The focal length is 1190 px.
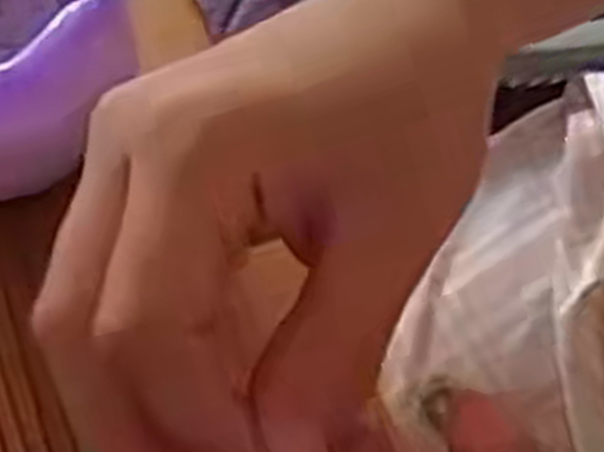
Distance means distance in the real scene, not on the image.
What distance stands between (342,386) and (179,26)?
29.4 cm

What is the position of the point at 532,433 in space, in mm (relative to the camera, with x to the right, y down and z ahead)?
(77, 70, 403)

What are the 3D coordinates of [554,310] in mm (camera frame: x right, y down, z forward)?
(85, 28, 401)

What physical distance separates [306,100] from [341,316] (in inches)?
1.52

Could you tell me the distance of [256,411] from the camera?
0.20m

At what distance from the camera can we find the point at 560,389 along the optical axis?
1.319 feet

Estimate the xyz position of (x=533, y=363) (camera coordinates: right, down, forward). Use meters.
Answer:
(0.079, 0.047, 0.407)

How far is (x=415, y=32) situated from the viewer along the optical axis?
22.9 cm

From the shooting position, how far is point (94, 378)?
0.20m

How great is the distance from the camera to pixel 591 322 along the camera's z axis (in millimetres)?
394

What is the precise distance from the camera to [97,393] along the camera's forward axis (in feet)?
0.67

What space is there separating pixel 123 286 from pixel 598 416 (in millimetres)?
239

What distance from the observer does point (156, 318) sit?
19.5 centimetres

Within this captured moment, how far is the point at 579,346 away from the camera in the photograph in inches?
15.58

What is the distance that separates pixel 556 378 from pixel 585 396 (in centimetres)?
1.3

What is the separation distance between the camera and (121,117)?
8.43 inches
